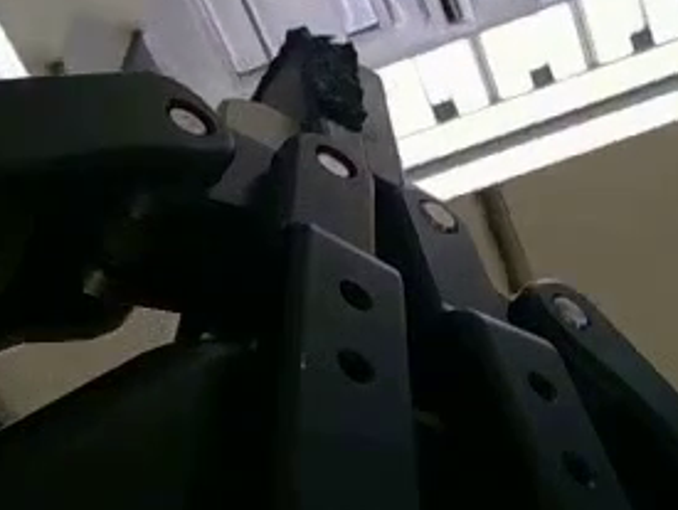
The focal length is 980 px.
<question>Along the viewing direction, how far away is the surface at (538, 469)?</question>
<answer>Around 0.082 m</answer>
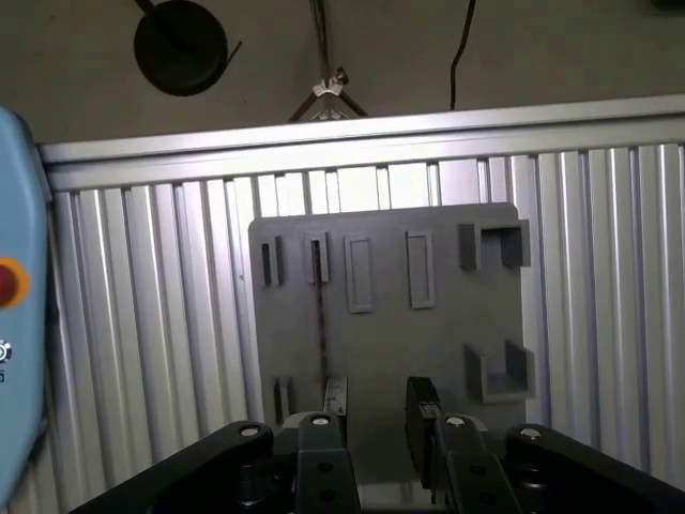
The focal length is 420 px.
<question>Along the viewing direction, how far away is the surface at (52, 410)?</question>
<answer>Around 0.334 m</answer>
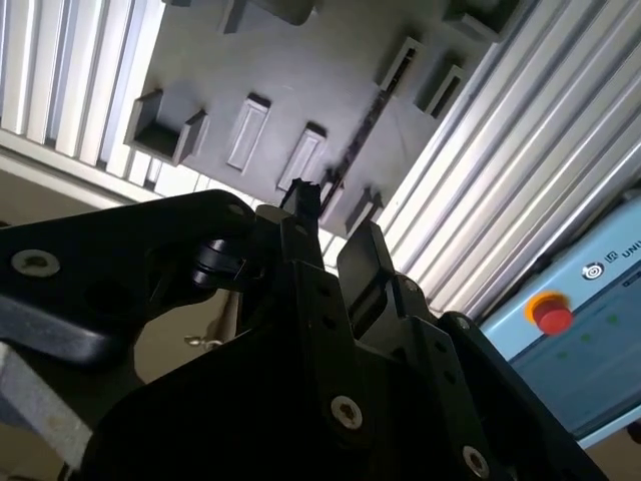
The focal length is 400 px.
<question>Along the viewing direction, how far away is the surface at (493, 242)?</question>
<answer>Around 0.356 m</answer>
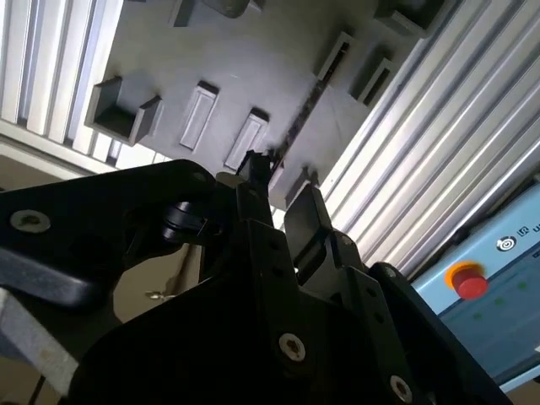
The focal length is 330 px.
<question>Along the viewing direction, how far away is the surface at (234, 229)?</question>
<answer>Around 0.095 m</answer>
